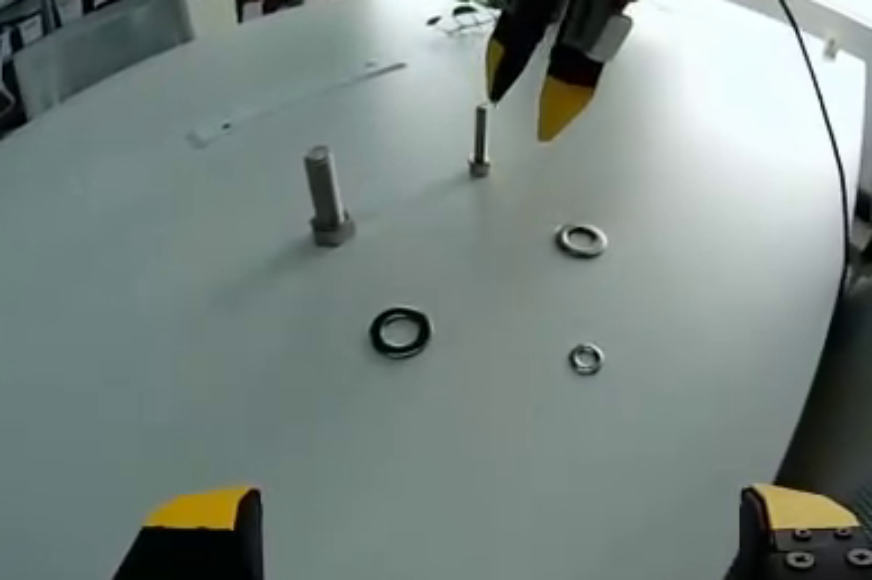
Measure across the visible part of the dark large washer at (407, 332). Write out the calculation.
Physical size ≈ 3.4 cm
Edge pixels: (369, 332), (430, 332)
Size in pixels = 430 - 369 = 61 px
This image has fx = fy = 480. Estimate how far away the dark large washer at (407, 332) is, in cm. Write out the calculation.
Depth = focal length * physical size / size in pixels = 480 * 3.4 / 61 = 26.8 cm
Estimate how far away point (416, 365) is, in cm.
24.6
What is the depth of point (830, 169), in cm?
45.8
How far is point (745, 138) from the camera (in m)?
0.483
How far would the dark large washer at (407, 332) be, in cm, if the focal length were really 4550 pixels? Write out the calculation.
Depth = focal length * physical size / size in pixels = 4550 * 3.4 / 61 = 253.6 cm
